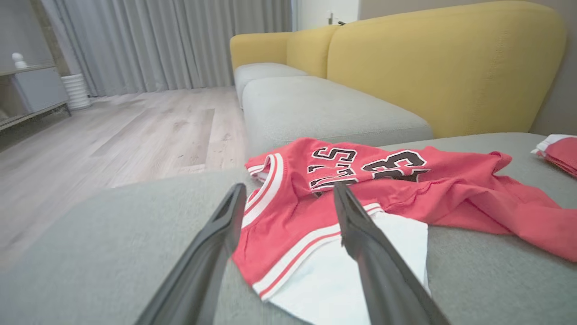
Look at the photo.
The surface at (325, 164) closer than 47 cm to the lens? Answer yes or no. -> yes
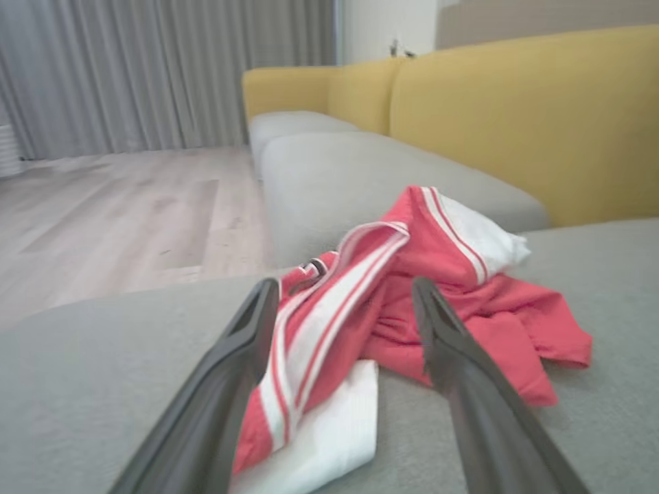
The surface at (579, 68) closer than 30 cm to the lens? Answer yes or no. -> no
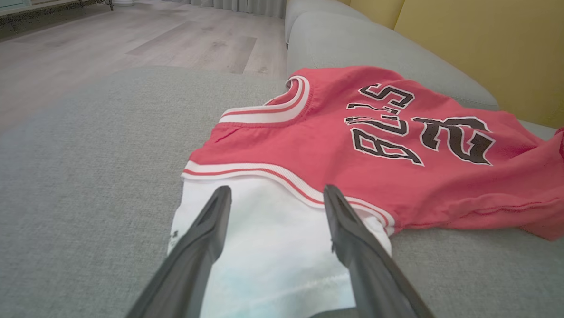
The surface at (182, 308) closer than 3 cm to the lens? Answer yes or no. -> no
